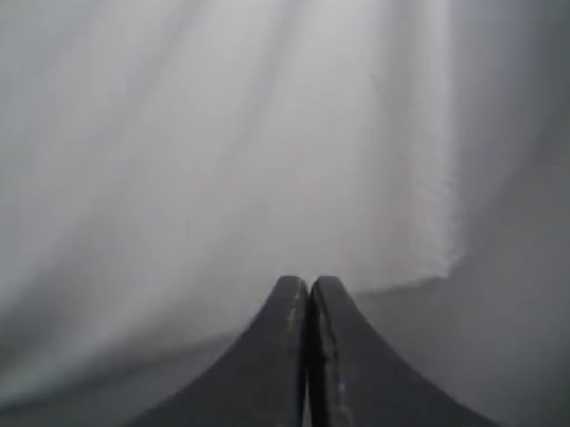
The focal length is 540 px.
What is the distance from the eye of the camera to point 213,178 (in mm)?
674

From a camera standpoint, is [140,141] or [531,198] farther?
[531,198]

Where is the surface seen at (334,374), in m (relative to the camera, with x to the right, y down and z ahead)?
(0.007, 0.022, 0.077)

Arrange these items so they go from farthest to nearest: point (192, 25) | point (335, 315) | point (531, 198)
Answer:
point (531, 198) → point (192, 25) → point (335, 315)

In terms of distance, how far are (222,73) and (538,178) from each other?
1.415 ft

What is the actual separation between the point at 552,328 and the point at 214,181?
48.8 centimetres

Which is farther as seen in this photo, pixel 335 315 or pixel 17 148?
pixel 17 148

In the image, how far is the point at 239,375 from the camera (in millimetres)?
76

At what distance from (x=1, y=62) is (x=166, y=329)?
14.96 inches

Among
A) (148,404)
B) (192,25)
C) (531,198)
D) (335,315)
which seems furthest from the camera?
(148,404)

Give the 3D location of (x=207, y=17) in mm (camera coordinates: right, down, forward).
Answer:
(-90, -227, 624)

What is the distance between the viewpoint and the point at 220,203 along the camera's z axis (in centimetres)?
68.5

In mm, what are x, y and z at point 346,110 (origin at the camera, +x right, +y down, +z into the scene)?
(77, -129, 679)

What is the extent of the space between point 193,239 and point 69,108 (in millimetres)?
213

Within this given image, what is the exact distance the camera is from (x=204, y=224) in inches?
27.25

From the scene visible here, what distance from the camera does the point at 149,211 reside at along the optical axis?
0.678 m

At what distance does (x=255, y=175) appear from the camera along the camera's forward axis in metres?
0.680

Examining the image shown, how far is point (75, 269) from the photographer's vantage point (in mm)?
692

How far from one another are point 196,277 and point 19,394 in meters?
0.283

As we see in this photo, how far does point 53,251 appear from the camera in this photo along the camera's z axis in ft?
2.225

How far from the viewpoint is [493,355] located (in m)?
0.757

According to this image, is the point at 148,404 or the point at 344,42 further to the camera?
the point at 148,404
